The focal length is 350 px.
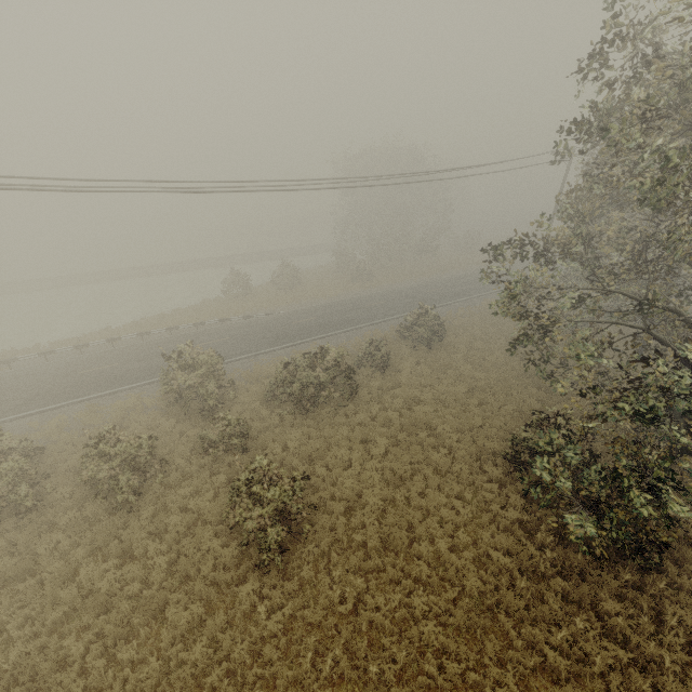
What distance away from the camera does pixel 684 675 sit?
26.2 feet

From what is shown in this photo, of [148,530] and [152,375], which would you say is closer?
[148,530]

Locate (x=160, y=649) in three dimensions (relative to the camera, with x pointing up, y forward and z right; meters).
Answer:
(-7.83, 8.94, -4.79)

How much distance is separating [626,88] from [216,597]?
1661cm

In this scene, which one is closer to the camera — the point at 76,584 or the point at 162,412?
the point at 76,584

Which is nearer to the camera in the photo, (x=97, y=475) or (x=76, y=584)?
(x=76, y=584)

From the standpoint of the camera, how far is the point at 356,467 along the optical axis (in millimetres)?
13734

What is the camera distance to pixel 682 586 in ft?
31.6

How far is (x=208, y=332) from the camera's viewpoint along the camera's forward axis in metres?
27.9

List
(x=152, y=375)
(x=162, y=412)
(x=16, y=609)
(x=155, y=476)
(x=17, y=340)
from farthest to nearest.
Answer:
(x=17, y=340) → (x=152, y=375) → (x=162, y=412) → (x=155, y=476) → (x=16, y=609)

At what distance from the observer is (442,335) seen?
77.7ft

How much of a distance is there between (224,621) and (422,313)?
709 inches

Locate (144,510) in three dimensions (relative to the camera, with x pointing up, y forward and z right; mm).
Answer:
(-5845, 12266, -7149)

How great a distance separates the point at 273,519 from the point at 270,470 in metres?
1.65

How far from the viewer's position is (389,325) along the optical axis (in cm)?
2816

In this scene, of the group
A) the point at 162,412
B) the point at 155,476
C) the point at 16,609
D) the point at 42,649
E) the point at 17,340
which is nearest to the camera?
the point at 42,649

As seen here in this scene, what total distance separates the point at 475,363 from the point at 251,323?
18.1m

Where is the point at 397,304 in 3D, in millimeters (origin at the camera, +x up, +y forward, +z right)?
(3880, 32250, 4787)

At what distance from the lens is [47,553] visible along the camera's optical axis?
11195 millimetres

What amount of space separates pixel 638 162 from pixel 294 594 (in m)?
14.4
